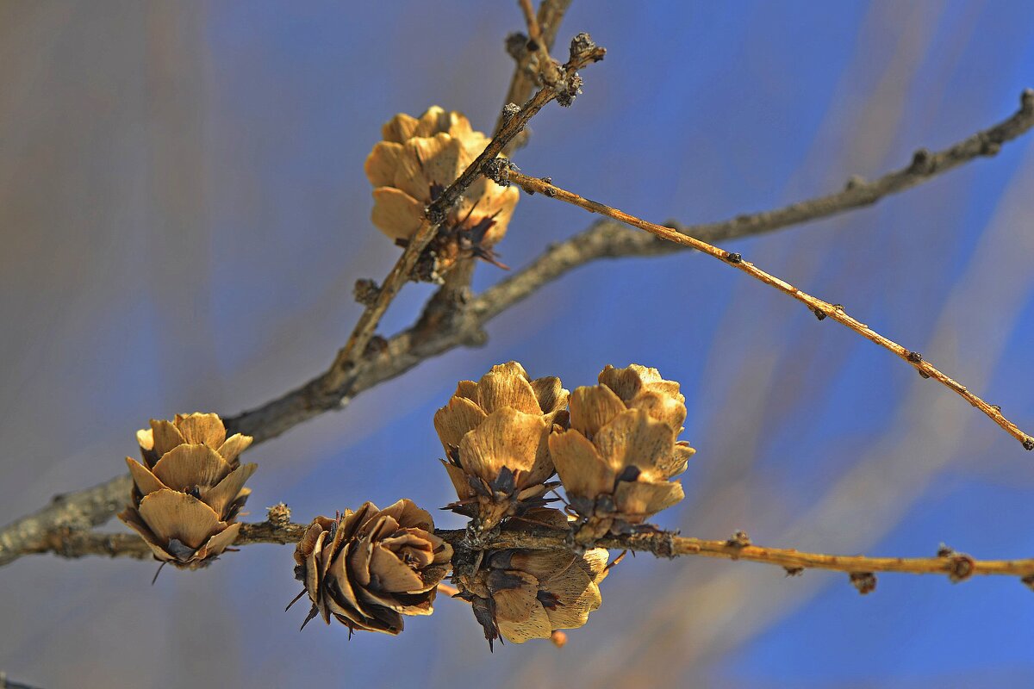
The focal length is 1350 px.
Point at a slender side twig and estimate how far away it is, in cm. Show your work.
Pixel: (438, 217)
Edge pixels: (326, 381), (593, 46)
Size in pixels = √((593 - 326)² + (381 - 46)²) = 428 px
Actual size ≈ 6.0 cm
Distance from the camera = focal length · actual size / size in pixels = 1350 · 6.0 / 428 = 18.9 cm
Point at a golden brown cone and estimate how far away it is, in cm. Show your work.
Pixel: (621, 450)
Edge pixels: (593, 542), (642, 366)
Size in pixels = √((642 - 593)² + (542 - 366)²) = 183 px
Actual size ≈ 2.1 cm
Distance from the camera = focal length · actual size / size in pixels = 1350 · 2.1 / 183 = 15.5 cm
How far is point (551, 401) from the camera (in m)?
0.170
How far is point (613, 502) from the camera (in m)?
0.155
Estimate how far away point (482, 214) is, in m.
0.203
